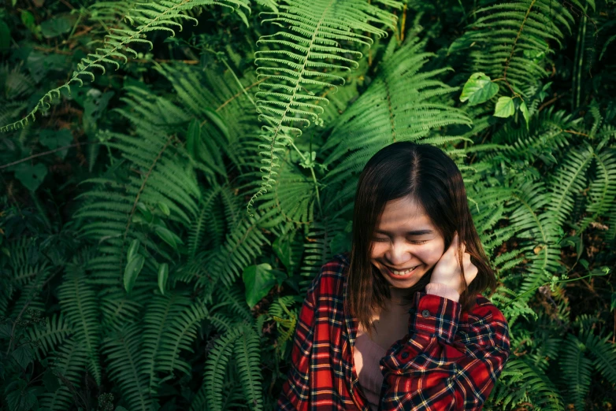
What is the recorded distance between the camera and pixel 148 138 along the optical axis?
114 inches

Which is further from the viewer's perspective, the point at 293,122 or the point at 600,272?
the point at 293,122

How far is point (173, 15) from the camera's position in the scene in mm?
2225

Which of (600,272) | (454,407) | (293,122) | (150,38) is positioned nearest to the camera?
(454,407)

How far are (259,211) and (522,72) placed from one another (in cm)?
157

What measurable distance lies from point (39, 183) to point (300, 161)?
1.75 meters

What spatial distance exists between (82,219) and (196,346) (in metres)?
1.07

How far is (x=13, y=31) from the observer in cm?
373

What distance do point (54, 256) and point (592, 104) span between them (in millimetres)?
3095

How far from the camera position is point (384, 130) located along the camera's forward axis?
2.49 meters

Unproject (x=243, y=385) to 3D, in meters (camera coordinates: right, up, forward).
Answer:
(-0.30, -0.84, 2.33)

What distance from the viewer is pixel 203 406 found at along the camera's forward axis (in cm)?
251

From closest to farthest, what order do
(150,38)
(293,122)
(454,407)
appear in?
1. (454,407)
2. (293,122)
3. (150,38)

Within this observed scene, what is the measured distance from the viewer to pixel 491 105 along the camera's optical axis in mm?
2717

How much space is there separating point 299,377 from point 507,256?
3.74 feet

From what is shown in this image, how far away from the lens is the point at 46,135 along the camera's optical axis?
331 centimetres

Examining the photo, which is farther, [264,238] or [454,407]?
[264,238]

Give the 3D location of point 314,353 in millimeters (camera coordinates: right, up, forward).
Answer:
(28, -609, 2057)

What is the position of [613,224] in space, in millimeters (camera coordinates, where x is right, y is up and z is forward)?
(1511, -92, 2469)

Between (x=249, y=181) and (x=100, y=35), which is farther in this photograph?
(x=100, y=35)

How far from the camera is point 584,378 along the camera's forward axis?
90.6 inches

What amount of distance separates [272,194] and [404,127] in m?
0.75

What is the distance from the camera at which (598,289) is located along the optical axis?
2.58m
